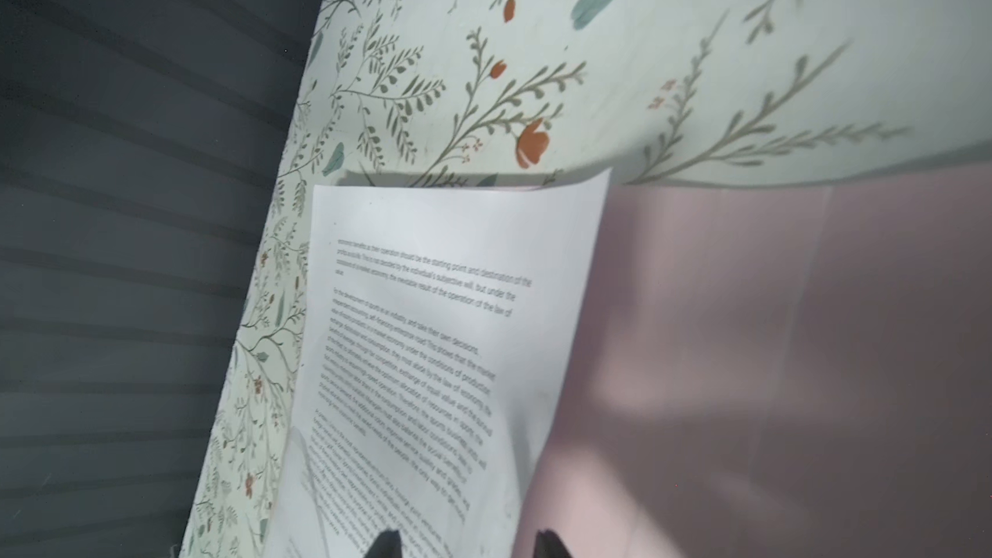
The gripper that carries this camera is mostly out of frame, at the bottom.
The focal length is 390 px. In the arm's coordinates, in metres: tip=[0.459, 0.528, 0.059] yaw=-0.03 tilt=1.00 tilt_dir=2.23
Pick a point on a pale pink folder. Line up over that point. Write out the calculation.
Pale pink folder: pixel (787, 489)
Spot straight below the gripper: (556, 523)
Error right in the picture ≈ 0.060 m
Error up in the picture ≈ 0.015 m
Picture right, in the arm's axes = (cos(yaw), sin(yaw)) = (cos(-0.03), sin(-0.03)) = (1.000, -0.030)
Picture up, in the arm's axes = (-sin(yaw), cos(yaw)) = (0.030, 1.000)
Move = error right × picture right + error up × picture up = 0.060 × (1.000, -0.030) + 0.015 × (0.030, 1.000) = (0.060, 0.013) m
Target = tip + move = (0.459, 0.528) + (0.060, 0.013) = (0.519, 0.541) m
Length of the move = √(0.060² + 0.013²) = 0.061 m
Lined up before moving (within 0.02 m)? 0.061 ≥ 0.02, so no
